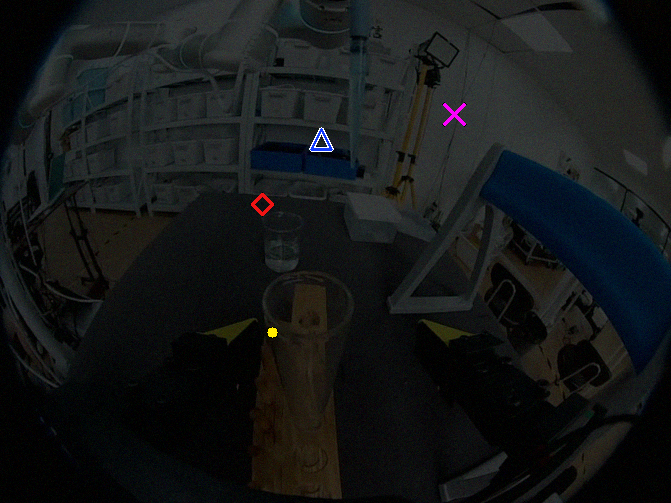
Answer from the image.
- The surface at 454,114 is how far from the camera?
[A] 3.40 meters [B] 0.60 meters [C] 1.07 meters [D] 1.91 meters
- [D] 1.91 meters
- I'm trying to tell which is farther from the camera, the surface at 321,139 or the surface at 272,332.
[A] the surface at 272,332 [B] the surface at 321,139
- [B] the surface at 321,139
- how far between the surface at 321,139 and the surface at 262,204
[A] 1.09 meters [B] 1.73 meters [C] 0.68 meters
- [B] 1.73 meters
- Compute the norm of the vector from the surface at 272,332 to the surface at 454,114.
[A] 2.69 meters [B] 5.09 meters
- [A] 2.69 meters
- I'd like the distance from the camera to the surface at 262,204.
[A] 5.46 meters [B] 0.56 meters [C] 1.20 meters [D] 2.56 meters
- [B] 0.56 meters
